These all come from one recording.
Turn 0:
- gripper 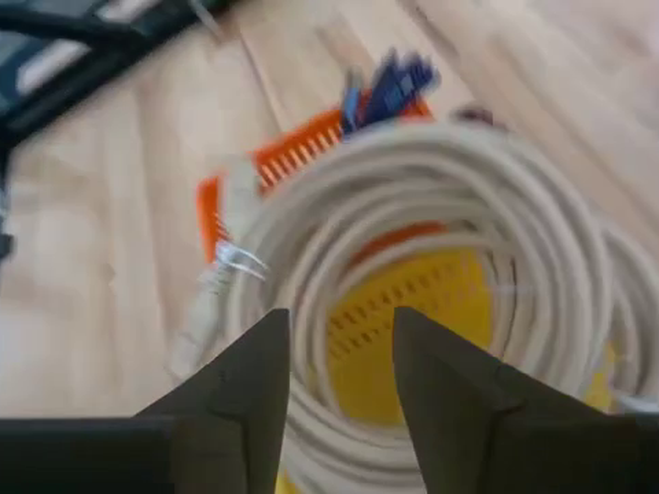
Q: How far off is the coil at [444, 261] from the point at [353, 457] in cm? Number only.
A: 9.4
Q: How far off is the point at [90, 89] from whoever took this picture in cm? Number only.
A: 51.9
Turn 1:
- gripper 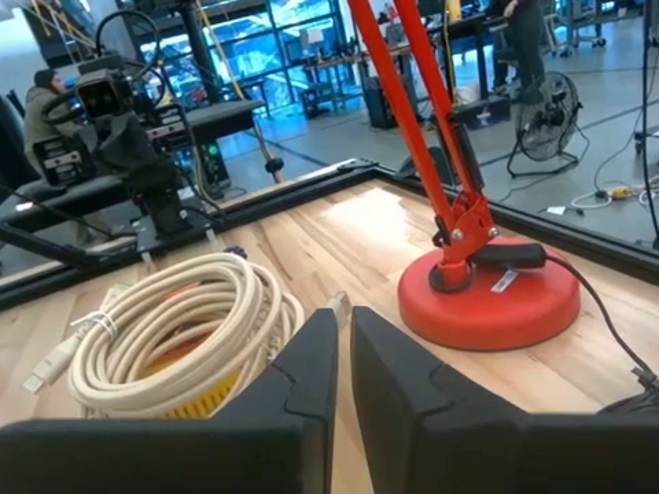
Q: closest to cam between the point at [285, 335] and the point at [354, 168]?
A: point at [285, 335]
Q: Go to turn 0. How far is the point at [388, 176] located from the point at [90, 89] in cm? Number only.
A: 48.9
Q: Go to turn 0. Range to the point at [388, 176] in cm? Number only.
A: 18.0
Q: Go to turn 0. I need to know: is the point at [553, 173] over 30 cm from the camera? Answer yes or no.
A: No
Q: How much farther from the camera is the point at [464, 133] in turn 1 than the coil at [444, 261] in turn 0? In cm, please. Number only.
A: 12.8
